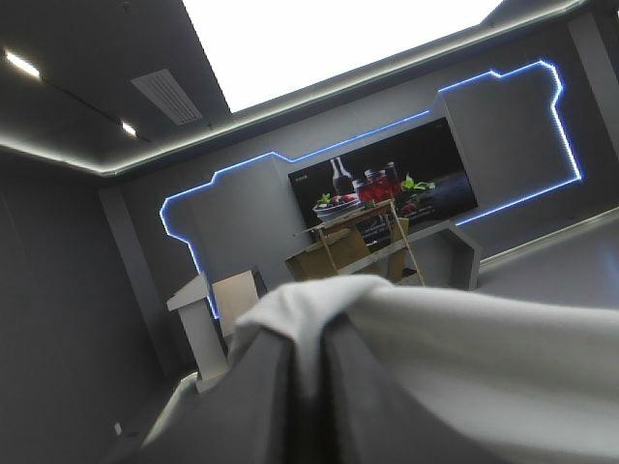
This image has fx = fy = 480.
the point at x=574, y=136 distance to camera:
573 centimetres
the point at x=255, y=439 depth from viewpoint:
6 centimetres
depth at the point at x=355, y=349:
9 centimetres
